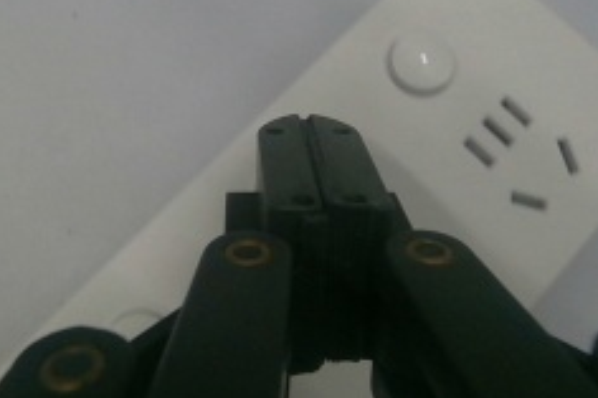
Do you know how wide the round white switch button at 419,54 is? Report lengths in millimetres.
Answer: approximately 14 millimetres
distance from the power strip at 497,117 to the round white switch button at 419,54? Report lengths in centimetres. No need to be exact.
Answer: approximately 2 centimetres
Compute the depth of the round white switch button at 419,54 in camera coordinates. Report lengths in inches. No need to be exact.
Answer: approximately 5 inches
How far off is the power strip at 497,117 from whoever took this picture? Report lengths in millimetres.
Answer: approximately 121 millimetres
